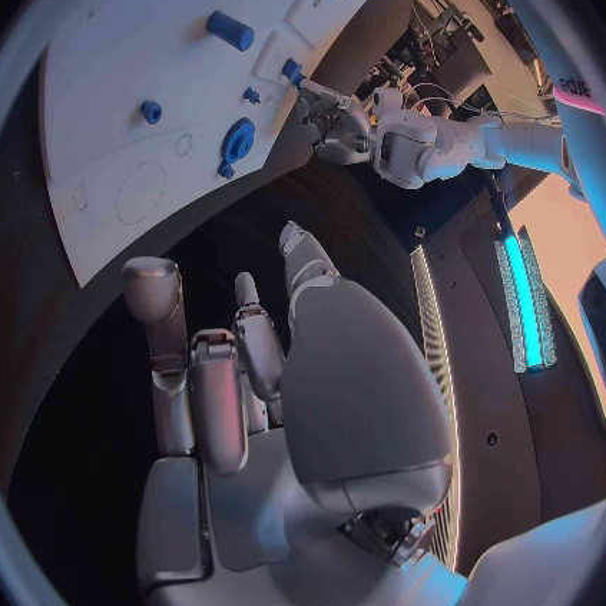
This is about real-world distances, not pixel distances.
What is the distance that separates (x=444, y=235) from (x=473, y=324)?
1.26 m

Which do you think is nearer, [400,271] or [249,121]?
[249,121]

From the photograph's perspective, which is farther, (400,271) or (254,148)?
(400,271)

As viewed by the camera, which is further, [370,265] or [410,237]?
[410,237]

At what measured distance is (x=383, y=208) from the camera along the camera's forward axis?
87.63 inches

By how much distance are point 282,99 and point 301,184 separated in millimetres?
1193

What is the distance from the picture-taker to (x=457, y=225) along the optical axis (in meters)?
1.90

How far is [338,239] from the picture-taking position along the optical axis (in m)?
1.36

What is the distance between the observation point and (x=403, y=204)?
2.15 metres

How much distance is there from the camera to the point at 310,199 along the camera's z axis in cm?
134.5

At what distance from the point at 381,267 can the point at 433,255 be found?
1031 millimetres

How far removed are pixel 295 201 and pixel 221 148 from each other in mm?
1053

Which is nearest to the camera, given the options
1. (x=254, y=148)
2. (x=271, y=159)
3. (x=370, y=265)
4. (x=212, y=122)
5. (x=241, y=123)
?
(x=212, y=122)

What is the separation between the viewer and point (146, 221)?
0.18 m

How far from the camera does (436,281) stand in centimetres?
182.4

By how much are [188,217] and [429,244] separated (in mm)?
2756

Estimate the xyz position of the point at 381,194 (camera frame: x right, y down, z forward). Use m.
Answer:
(0.983, -1.098, 2.173)

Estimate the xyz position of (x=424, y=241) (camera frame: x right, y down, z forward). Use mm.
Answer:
(1621, -672, 2243)

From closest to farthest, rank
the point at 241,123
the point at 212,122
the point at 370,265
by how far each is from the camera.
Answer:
1. the point at 212,122
2. the point at 241,123
3. the point at 370,265

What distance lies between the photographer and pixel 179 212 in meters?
0.25

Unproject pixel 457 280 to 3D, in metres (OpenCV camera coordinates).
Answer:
(1.525, -0.197, 1.549)

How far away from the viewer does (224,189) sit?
333 mm

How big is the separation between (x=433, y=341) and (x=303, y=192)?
1476mm
